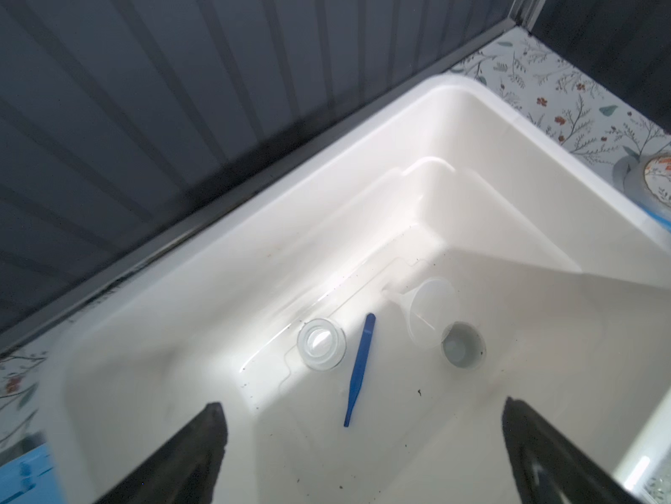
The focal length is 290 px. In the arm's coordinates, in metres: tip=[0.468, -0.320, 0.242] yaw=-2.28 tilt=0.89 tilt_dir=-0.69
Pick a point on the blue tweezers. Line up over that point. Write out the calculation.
Blue tweezers: at (358, 370)
Where the gripper would land: (366, 400)
Offset right in the image ~ -0.007 m
Offset up in the image ~ 0.027 m
Image right, in the arm's axes = (cos(yaw), sin(yaw)) = (cos(-2.28), sin(-2.28)) = (-0.651, -0.759)
Image up, in the arm's axes = (-sin(yaw), cos(yaw)) = (0.759, -0.651)
Move = offset right * image right + offset up * image up = -0.007 * (-0.651, -0.759) + 0.027 * (0.759, -0.651) = (0.025, -0.012) m
Target = tip + move = (0.468, -0.320) + (0.025, -0.012) = (0.493, -0.332) m
Length of the move = sqrt(0.025**2 + (-0.012)**2) = 0.028 m
Already lined up (within 0.02 m)? 0.028 >= 0.02, so no
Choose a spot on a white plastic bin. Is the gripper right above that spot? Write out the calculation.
White plastic bin: at (397, 145)
Where the gripper would land: (366, 400)
Offset right in the image ~ 0.028 m
Offset up in the image ~ 0.179 m
Image right, in the arm's axes = (cos(yaw), sin(yaw)) = (cos(-2.28), sin(-2.28)) = (-0.651, -0.759)
Image up, in the arm's axes = (-sin(yaw), cos(yaw)) = (0.759, -0.651)
Move = offset right * image right + offset up * image up = 0.028 * (-0.651, -0.759) + 0.179 * (0.759, -0.651) = (0.118, -0.138) m
Target = tip + move = (0.468, -0.320) + (0.118, -0.138) = (0.586, -0.458) m
Length of the move = sqrt(0.118**2 + (-0.138)**2) = 0.182 m
Lined up (within 0.02 m)? 0.182 >= 0.02, so no
